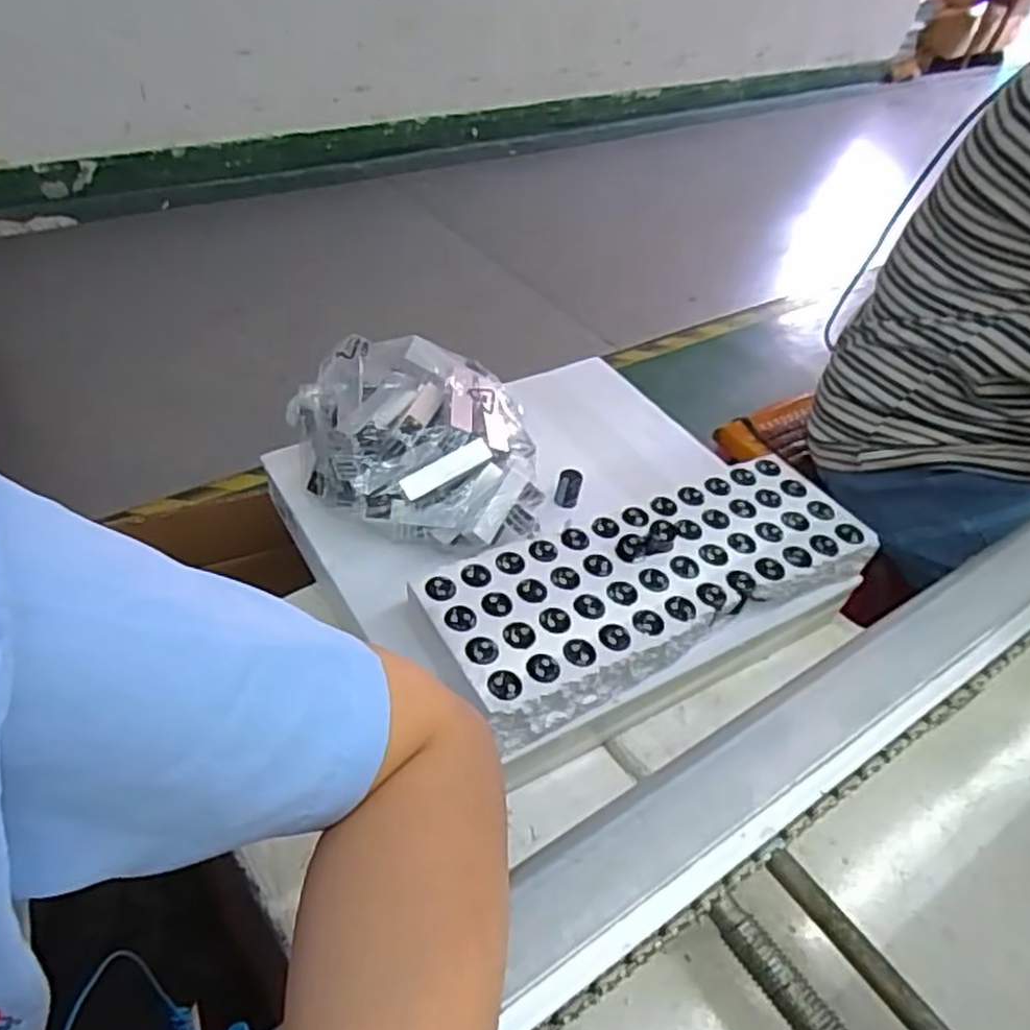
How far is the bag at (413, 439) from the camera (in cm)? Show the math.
Endpoints: (300, 443), (534, 444)
Actual size: about 20.6 cm
Size in the image = sqrt((534 - 300)^2 + (444 - 443)^2) = 234 px
Focal length: about 760 px
Distance = focal length * actual size / size in the image = 760 * 20.6 / 234 = 66.9 cm
